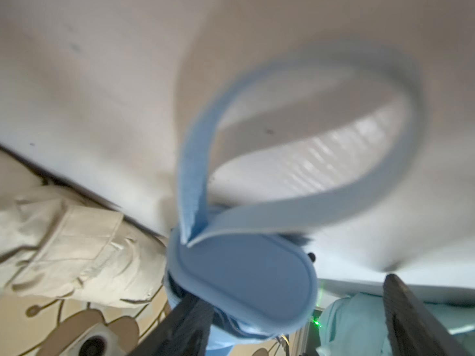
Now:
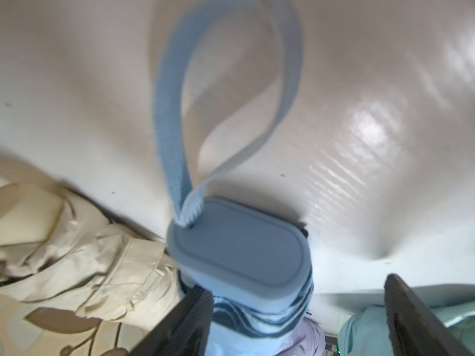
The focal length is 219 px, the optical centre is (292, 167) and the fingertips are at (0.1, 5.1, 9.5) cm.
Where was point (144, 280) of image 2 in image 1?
[94, 254]
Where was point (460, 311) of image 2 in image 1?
[472, 319]
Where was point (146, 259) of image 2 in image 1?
[96, 231]
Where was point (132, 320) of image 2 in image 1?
[84, 297]
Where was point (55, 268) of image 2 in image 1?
out of view
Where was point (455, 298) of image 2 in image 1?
[462, 299]
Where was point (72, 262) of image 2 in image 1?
out of view
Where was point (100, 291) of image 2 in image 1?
[30, 268]
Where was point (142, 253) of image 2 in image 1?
[90, 224]
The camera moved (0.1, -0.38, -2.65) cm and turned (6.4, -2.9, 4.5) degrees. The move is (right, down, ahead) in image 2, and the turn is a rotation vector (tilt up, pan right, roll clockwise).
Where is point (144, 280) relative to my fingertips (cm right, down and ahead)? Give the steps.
Same point in image 1: (94, 254)
Lens distortion: small
Without the rotation = (94, 254) rotated by (-6.4, 2.9, -4.5) degrees = (111, 295)
Disparity in x = 111 − 144 = -33 px
Pixels from centre = 111 − 292 = -181 px
Depth = (focal length × move right − pixels from centre × move ahead) / disparity = (219 × 0.1 − (-181) × (-2.65)) / (-33) = (21.9 − 479.65) / (-33) = -457.75 / (-33) = 13.9 cm
Right of the camera ≈ -9.5 cm
Down from the camera ≈ 6.7 cm
From the fingertips = (right, down, depth) − fingertips = (-9.5, 6.7, 13.9) − (0.1, 5.1, 9.5) = (-9.6, 1.6, 4.4) cm
If I closed now, would that point be between the fingertips? no
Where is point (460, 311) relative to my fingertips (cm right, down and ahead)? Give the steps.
Same point in image 1: (472, 319)
Lens distortion: small
Without the rotation = (472, 319) rotated by (-6.4, 2.9, -4.5) degrees = (523, 350)
Disparity in x = 523 − 460 = 63 px
Pixels from centre = 523 − 292 = 231 px
Depth = (focal length × move right − pixels from centre × move ahead) / disparity = (219 × 0.1 − 231 × (-2.65)) / 63 = (21.9 − (-612.15)) / 63 = 634.05 / 63 = 10.1 cm
Right of the camera ≈ 7.8 cm
Down from the camera ≈ 6.2 cm
From the fingertips = (right, down, depth) − fingertips = (7.8, 6.2, 10.1) − (0.1, 5.1, 9.5) = (7.7, 1.1, 0.6) cm
If I closed now, would that point be between the fingertips? no
